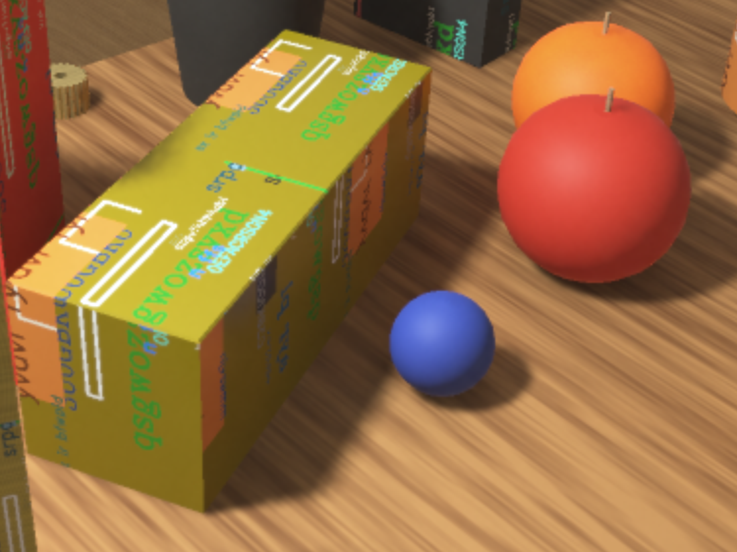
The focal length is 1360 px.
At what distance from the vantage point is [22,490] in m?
0.355

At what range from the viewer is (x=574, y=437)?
1.652 feet

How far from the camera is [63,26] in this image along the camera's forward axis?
210.5cm

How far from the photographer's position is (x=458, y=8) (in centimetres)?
72.1

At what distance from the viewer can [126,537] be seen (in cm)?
45.5

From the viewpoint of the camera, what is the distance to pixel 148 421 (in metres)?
0.448

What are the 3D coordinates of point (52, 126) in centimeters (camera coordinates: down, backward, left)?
(-5.5, -50.8, 11.5)

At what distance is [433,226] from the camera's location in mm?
609

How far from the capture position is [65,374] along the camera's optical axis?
0.451 m

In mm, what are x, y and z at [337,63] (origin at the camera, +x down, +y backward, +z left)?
(-88, -566, 13)

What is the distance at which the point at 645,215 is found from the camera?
21.11 inches

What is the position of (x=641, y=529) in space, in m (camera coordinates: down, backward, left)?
(0.088, -0.468, -0.095)
